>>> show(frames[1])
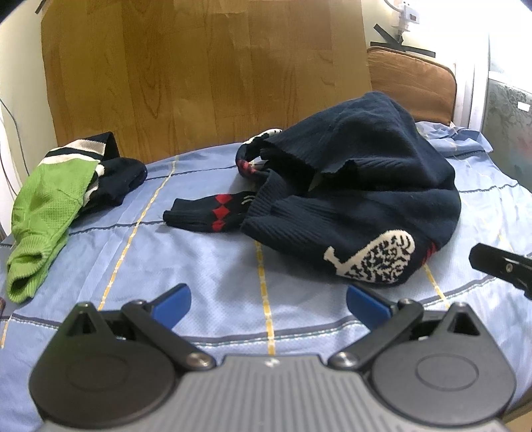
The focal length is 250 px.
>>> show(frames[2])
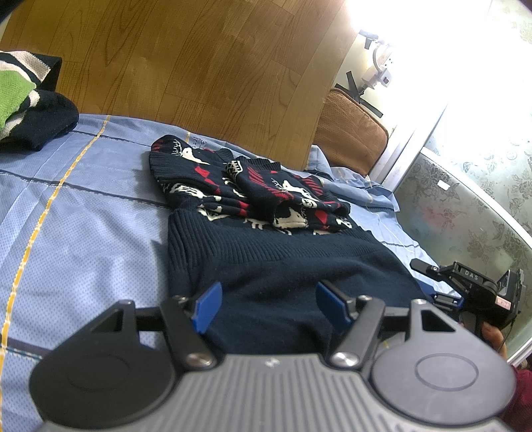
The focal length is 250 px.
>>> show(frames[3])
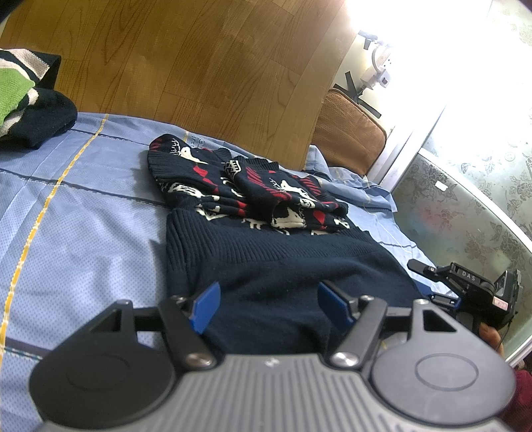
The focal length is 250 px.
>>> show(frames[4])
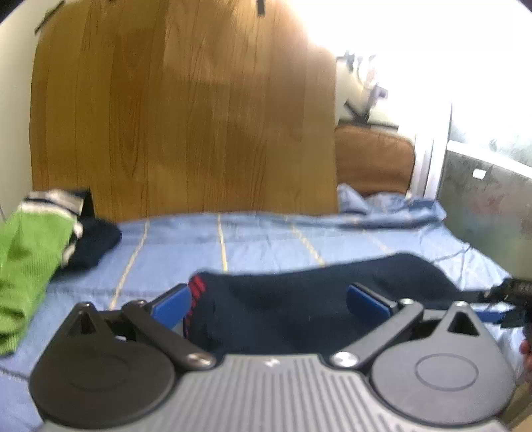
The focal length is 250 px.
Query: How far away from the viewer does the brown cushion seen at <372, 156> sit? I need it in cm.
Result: 65.7
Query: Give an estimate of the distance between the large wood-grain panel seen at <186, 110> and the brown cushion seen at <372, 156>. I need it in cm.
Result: 50.4
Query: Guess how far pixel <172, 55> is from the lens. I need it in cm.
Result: 41.8
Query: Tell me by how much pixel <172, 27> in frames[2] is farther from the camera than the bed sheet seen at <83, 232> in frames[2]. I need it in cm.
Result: 16.5
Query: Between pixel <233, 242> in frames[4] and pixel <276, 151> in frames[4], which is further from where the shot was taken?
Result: pixel <276, 151> in frames[4]
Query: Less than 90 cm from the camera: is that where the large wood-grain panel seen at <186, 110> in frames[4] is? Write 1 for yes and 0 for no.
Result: 1
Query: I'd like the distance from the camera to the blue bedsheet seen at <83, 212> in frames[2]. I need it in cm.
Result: 17.1
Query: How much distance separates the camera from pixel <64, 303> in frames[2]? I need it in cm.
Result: 10.7
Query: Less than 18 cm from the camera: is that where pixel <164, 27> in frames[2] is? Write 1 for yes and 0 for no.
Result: 0
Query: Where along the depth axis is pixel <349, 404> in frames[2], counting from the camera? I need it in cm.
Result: 4.5
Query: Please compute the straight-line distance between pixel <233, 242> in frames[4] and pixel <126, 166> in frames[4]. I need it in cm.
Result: 29.8
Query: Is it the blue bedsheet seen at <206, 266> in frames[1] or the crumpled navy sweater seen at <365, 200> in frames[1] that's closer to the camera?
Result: crumpled navy sweater
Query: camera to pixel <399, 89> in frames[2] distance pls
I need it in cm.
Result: 63.4
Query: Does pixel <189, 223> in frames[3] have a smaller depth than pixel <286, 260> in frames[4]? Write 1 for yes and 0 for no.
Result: 1
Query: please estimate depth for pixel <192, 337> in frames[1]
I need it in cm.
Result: 17.0
